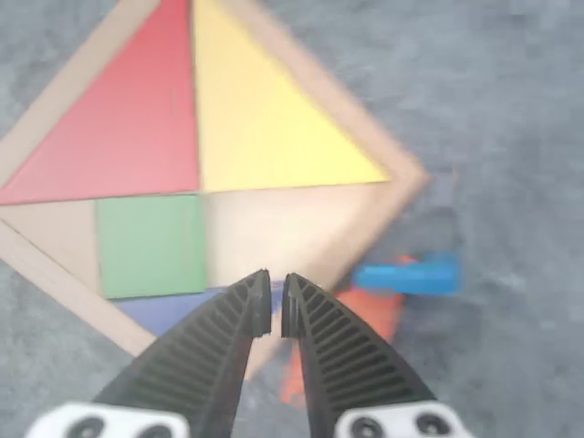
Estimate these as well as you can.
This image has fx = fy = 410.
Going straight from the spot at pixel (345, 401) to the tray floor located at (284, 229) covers 3 inches.
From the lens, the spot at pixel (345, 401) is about 3 inches away.
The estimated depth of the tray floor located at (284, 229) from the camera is 6 inches.
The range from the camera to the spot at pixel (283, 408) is 7 inches.
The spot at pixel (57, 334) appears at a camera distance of 6 inches.
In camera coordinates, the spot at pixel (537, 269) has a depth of 7 inches.
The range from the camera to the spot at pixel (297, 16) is 6 inches.
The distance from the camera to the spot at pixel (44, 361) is 6 inches.
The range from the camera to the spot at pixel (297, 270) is 6 inches.
